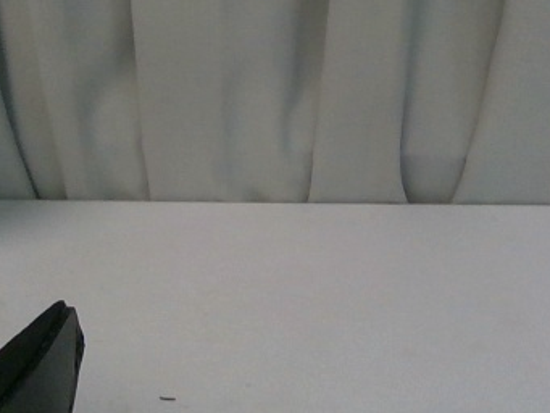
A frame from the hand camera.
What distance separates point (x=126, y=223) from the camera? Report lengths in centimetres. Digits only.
55.9
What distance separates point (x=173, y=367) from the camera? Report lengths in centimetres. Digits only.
43.2
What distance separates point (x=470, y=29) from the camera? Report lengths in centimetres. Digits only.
47.7
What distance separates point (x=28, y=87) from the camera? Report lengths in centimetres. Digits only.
51.5
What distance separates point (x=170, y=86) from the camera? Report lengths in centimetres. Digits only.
49.3
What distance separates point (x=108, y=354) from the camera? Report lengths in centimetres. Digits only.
43.9
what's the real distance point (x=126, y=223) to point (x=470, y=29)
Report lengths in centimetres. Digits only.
32.3
